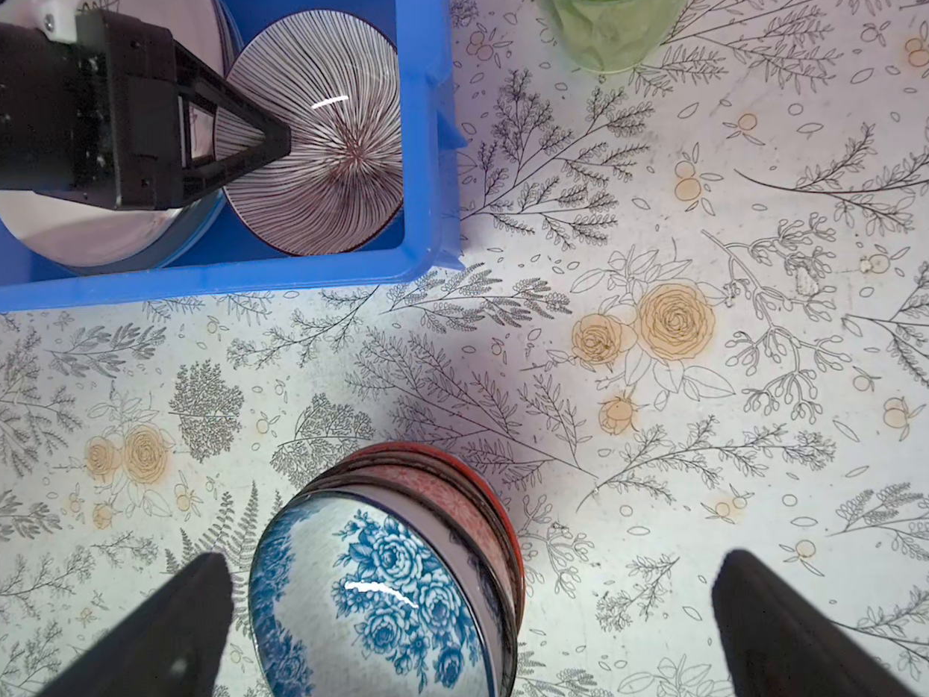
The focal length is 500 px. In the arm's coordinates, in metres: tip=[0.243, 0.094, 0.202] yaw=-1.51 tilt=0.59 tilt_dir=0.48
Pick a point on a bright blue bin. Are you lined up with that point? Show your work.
Bright blue bin: pixel (424, 93)
Where the gripper would land: (558, 416)
Offset right in the image ~ -0.043 m
Offset up in the image ~ 0.134 m
Image right, in the arm's axes = (cos(yaw), sin(yaw)) = (cos(-1.51), sin(-1.51)) = (0.061, -0.998)
Image up, in the arm's axes = (-sin(yaw), cos(yaw)) = (0.998, 0.061)
Move = offset right * image right + offset up * image up = -0.043 * (0.061, -0.998) + 0.134 * (0.998, 0.061) = (0.131, 0.051) m
New position = tip + move = (0.243, 0.094) + (0.131, 0.051) = (0.374, 0.145) m
Distance to move = sqrt(0.131**2 + 0.051**2) = 0.141 m
Lined up (within 0.02 m)? 0.141 >= 0.02, so no
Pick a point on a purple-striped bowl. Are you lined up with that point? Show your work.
Purple-striped bowl: pixel (338, 132)
Where the gripper would land: (558, 416)
Offset right in the image ~ -0.119 m
Offset up in the image ~ 0.151 m
Image right, in the arm's axes = (cos(yaw), sin(yaw)) = (cos(-1.51), sin(-1.51)) = (0.061, -0.998)
Image up, in the arm's axes = (-sin(yaw), cos(yaw)) = (0.998, 0.061)
Move = offset right * image right + offset up * image up = -0.119 * (0.061, -0.998) + 0.151 * (0.998, 0.061) = (0.143, 0.128) m
New position = tip + move = (0.243, 0.094) + (0.143, 0.128) = (0.386, 0.222) m
Distance to move = sqrt(0.143**2 + 0.128**2) = 0.192 m
Lined up (within 0.02 m)? 0.192 >= 0.02, so no
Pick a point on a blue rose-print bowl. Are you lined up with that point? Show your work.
Blue rose-print bowl: pixel (377, 621)
Where the gripper would land: (558, 416)
Offset right in the image ~ -0.083 m
Offset up in the image ~ -0.087 m
Image right, in the arm's axes = (cos(yaw), sin(yaw)) = (cos(-1.51), sin(-1.51)) = (0.061, -0.998)
Image up, in the arm's axes = (-sin(yaw), cos(yaw)) = (0.998, 0.061)
Move = offset right * image right + offset up * image up = -0.083 * (0.061, -0.998) + (-0.087) * (0.998, 0.061) = (-0.092, 0.078) m
New position = tip + move = (0.243, 0.094) + (-0.092, 0.078) = (0.151, 0.172) m
Distance to move = sqrt((-0.092)**2 + 0.078**2) = 0.121 m
Lined up (within 0.02 m)? 0.121 >= 0.02, so no
